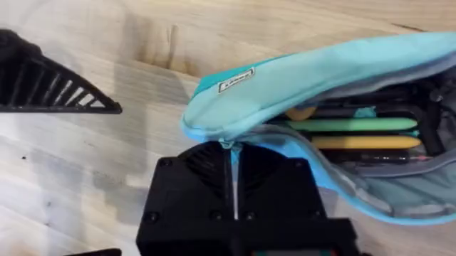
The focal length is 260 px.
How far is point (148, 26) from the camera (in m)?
0.278
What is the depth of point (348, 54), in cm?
19.2
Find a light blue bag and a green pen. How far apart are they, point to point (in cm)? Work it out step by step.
Light blue bag: pixel (335, 67), depth ≈ 18.9 cm
Green pen: pixel (348, 124), depth ≈ 21.6 cm
Offset across the image ≈ 4.7 cm
Depth offset = 21.6 - 18.9 = 2.7 cm
Distance = √(offset across the image² + depth offset²) = √(4.7² + 2.7²) = 5.4 cm
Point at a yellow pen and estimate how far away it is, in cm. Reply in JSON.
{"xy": [363, 142], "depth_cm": 21.2}
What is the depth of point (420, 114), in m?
0.207
